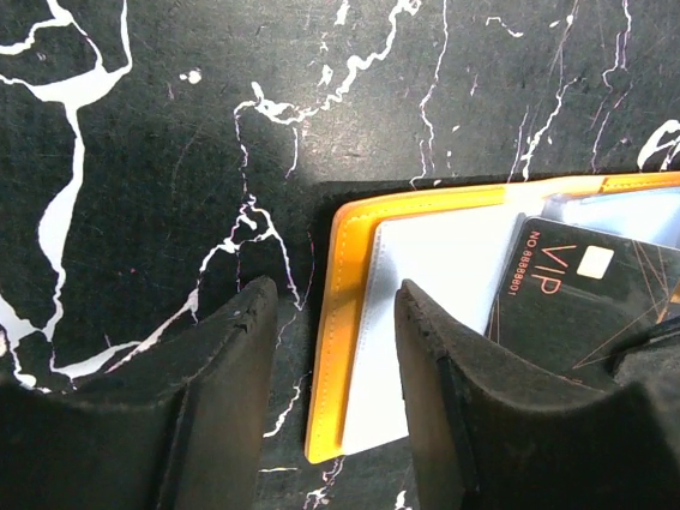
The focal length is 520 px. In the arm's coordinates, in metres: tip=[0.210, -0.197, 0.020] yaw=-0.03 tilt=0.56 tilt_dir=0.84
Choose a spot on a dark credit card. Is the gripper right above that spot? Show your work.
Dark credit card: pixel (588, 281)
Going straight down, the gripper lands at: (328, 283)
Error right in the image ≈ 0.086 m
Error up in the image ≈ -0.010 m
Image right, in the arm's axes = (cos(yaw), sin(yaw)) = (cos(-0.03), sin(-0.03)) = (1.000, -0.030)
Image up, in the arm's axes = (-sin(yaw), cos(yaw)) = (0.030, 1.000)
Move = error right · image right + error up · image up = 0.086 · (1.000, -0.030) + (-0.010) · (0.030, 1.000) = (0.086, -0.013) m
New position = tip + move = (0.210, -0.197) + (0.086, -0.013) = (0.296, -0.210) m
Distance to move = √(0.086² + (-0.013)²) = 0.087 m
Lined up (within 0.02 m)? 0.087 ≥ 0.02, so no
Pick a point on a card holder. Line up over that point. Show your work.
Card holder: pixel (397, 240)
Going straight down, the gripper lands at: (328, 283)
Error right in the image ≈ 0.022 m
Error up in the image ≈ 0.011 m
Image right, in the arm's axes = (cos(yaw), sin(yaw)) = (cos(-0.03), sin(-0.03)) = (1.000, -0.030)
Image up, in the arm's axes = (-sin(yaw), cos(yaw)) = (0.030, 1.000)
Move = error right · image right + error up · image up = 0.022 · (1.000, -0.030) + 0.011 · (0.030, 1.000) = (0.022, 0.010) m
New position = tip + move = (0.210, -0.197) + (0.022, 0.010) = (0.232, -0.187) m
Distance to move = √(0.022² + 0.010²) = 0.024 m
Lined up before moving (within 0.02 m)? 0.024 ≥ 0.02, so no
